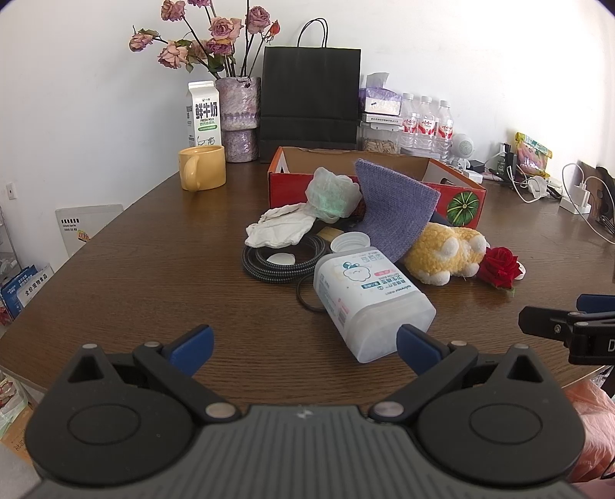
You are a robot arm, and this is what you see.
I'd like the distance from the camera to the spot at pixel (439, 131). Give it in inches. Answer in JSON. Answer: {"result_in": 29.4}
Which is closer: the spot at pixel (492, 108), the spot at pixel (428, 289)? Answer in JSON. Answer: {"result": "spot at pixel (428, 289)"}
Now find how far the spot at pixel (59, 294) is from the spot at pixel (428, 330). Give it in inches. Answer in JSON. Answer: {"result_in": 15.2}
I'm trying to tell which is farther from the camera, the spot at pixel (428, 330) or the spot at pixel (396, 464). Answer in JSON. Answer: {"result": "spot at pixel (428, 330)"}
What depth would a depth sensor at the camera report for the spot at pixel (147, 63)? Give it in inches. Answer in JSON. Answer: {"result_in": 26.2}
